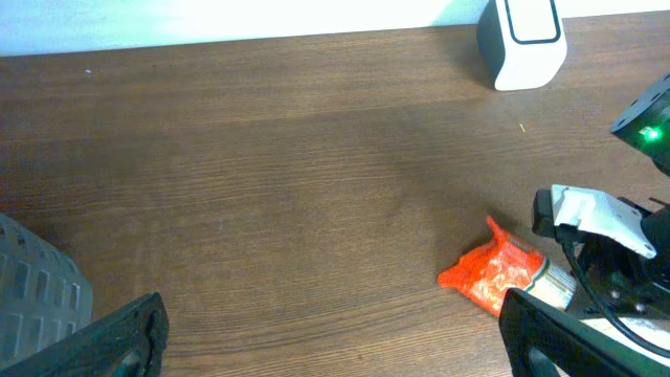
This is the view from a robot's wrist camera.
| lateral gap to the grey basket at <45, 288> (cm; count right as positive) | -22.3 |
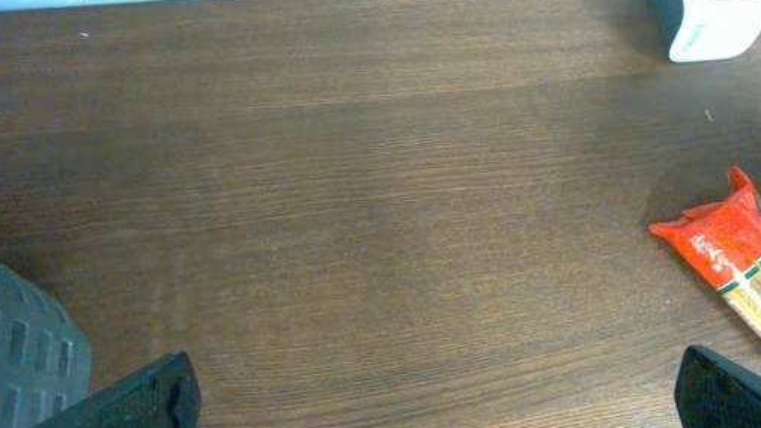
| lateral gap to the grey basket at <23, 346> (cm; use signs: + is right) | -22.3 |
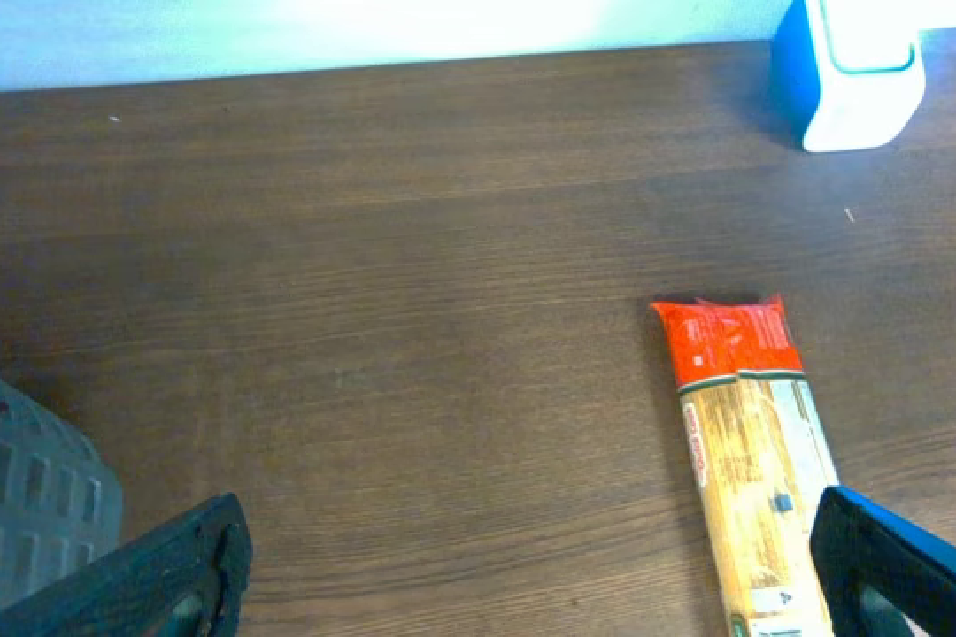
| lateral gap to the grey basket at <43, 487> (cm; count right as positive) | -22.4 |
